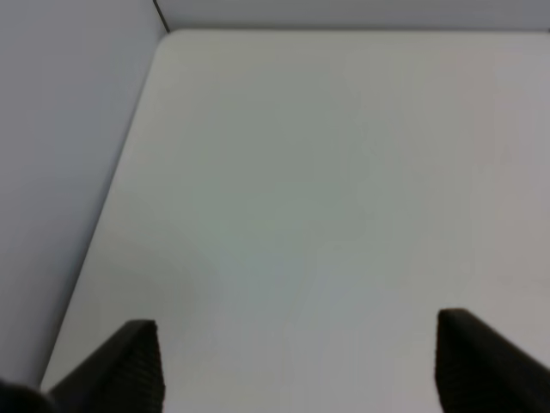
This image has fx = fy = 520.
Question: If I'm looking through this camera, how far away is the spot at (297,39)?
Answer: 52.2 centimeters.

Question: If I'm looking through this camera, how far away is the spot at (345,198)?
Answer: 42.3 centimeters.

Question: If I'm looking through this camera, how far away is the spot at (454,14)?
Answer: 49.4 centimeters.

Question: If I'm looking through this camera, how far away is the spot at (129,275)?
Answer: 42.0 centimeters.

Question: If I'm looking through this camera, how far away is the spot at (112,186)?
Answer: 46.5 centimeters.

